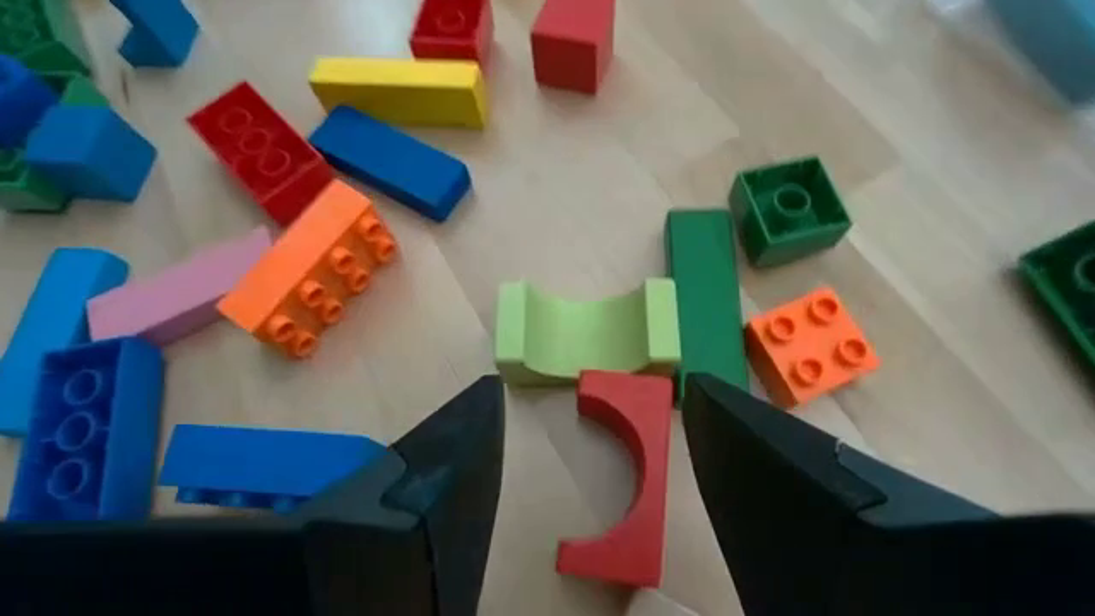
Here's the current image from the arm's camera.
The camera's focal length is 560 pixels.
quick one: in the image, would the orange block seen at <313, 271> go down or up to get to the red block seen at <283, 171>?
Up.
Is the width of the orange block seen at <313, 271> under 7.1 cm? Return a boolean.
True
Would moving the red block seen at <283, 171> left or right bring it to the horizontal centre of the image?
Right.
